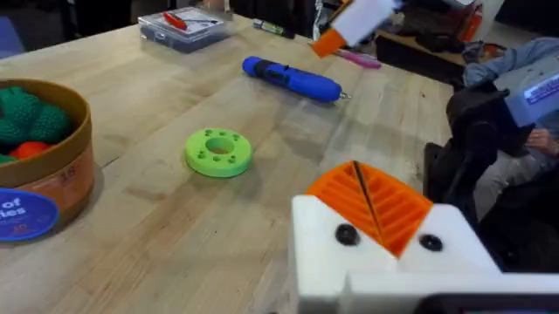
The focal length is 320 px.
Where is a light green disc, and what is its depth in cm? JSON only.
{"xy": [218, 149], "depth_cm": 43.9}
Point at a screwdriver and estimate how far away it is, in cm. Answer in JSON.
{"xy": [315, 86], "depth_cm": 61.2}
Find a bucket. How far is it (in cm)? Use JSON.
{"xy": [53, 174], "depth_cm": 26.1}
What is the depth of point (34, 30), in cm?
249.4
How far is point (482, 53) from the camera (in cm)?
176.5
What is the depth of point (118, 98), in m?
0.504
